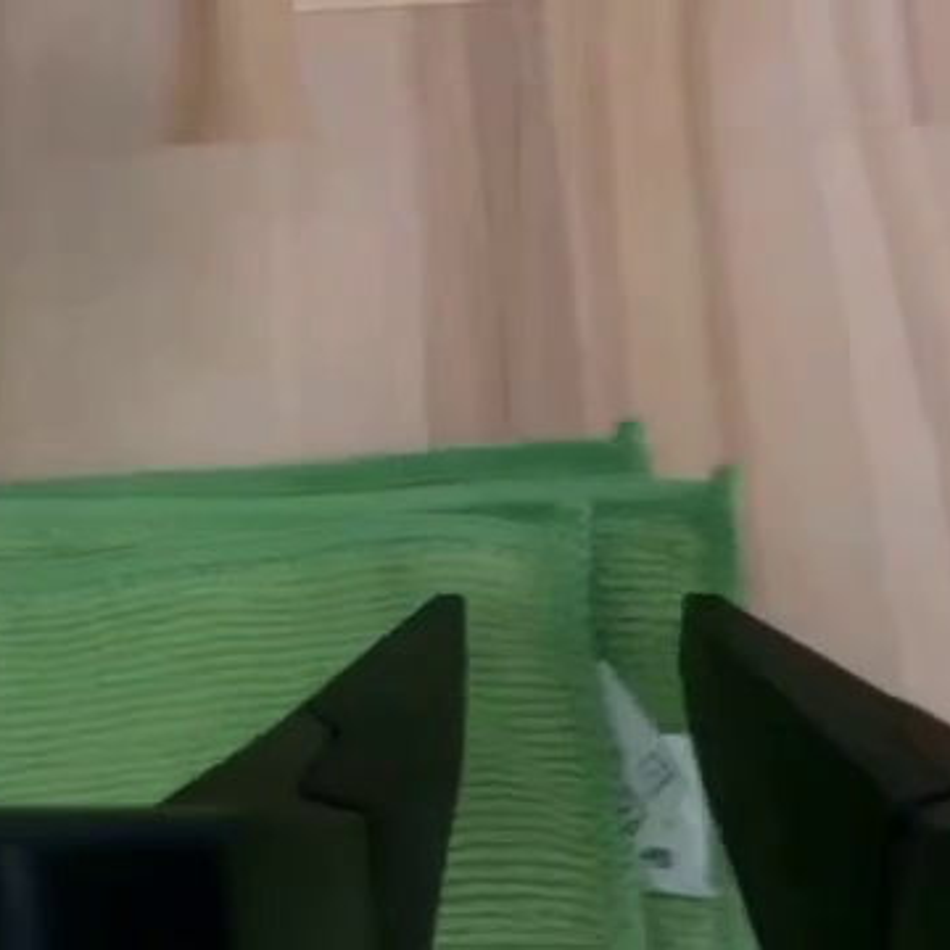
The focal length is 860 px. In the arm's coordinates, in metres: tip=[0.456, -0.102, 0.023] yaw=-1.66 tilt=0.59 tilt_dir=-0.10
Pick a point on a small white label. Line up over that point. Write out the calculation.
Small white label: at (650, 782)
Where the gripper would land: (575, 636)
Offset right in the image ~ 0.011 m
Offset up in the image ~ -0.022 m
Image right, in the arm's axes = (cos(yaw), sin(yaw)) = (cos(-1.66), sin(-1.66)) = (-0.089, -0.996)
Image up, in the arm's axes = (-sin(yaw), cos(yaw)) = (0.996, -0.089)
Move = offset right * image right + offset up * image up = 0.011 * (-0.089, -0.996) + (-0.022) * (0.996, -0.089) = (-0.023, -0.009) m
Target = tip + move = (0.456, -0.102) + (-0.023, -0.009) = (0.433, -0.111) m
Length of the move = sqrt((-0.023)**2 + (-0.009)**2) = 0.025 m
Lined up to begin with (within 0.02 m)? 0.025 >= 0.02, so no
